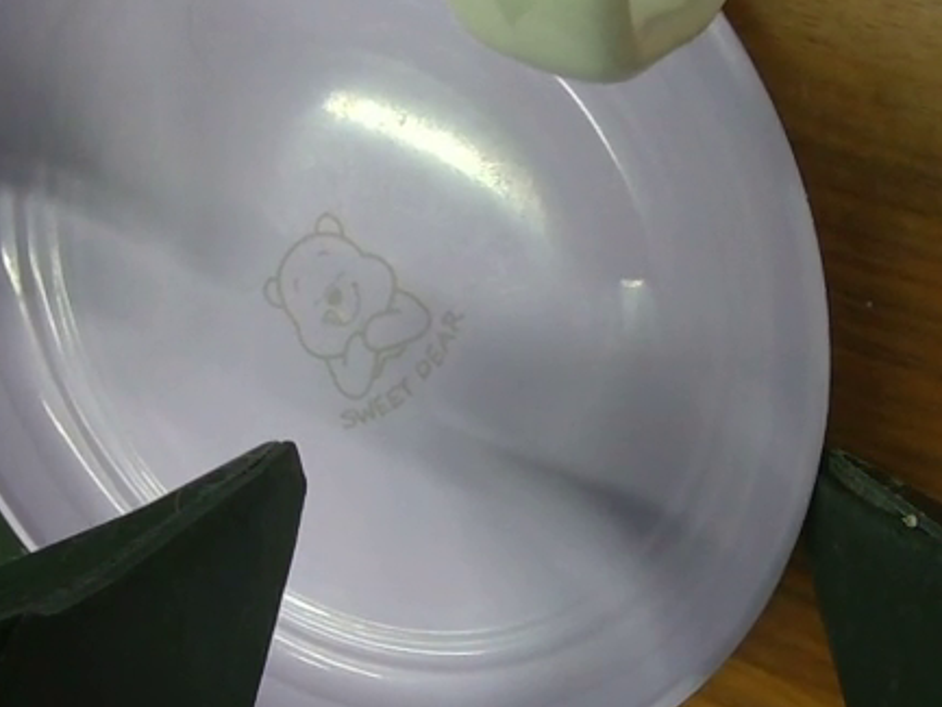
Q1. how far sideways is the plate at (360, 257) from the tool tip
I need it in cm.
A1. left by 3.8 centimetres

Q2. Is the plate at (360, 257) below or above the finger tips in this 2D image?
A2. above

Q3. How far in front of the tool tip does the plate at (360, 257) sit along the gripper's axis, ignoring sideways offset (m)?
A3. 0.046 metres

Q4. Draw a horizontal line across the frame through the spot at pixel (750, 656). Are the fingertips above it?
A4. yes

